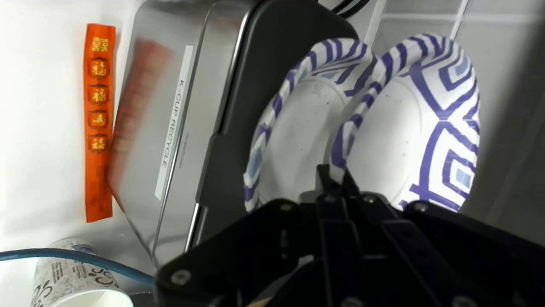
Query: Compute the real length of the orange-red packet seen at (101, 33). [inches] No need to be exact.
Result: 9 in
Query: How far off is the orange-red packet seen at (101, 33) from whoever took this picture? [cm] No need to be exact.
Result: 31 cm
